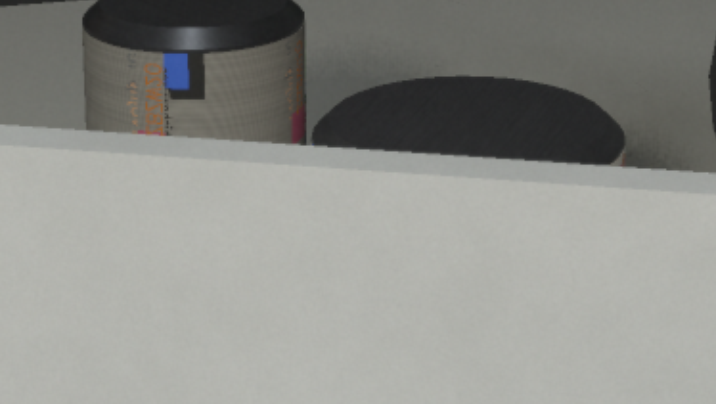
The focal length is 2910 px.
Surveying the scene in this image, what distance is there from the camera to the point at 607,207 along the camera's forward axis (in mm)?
614

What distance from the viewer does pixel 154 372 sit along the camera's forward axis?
650mm

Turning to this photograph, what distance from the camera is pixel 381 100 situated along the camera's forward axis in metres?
0.699

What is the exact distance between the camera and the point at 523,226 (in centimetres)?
62.0

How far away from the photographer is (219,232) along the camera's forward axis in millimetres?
635

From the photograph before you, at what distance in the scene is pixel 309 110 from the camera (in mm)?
1040

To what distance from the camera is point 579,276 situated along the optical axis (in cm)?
62.1

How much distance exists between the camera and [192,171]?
2.073 ft
